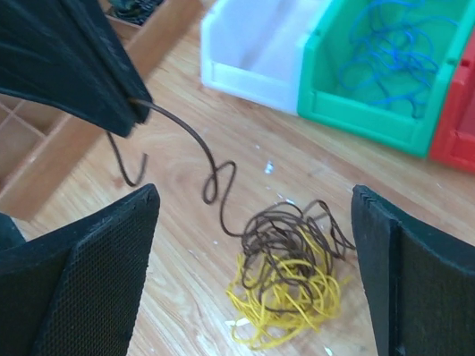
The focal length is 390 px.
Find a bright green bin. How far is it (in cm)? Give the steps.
Location: (334, 105)
Opposite edges: (329, 5), (459, 57)
Span in pixels = sqrt((459 - 329)^2 + (57 - 5)^2) = 140 px
Actual span ≈ 12.1 cm
Distance = focal length * actual span / span in pixels = 390 * 12.1 / 140 = 33.7 cm
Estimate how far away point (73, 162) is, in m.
0.451
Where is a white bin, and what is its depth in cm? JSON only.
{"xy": [262, 17], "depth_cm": 45.5}
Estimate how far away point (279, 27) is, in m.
0.463
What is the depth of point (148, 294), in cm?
35.1
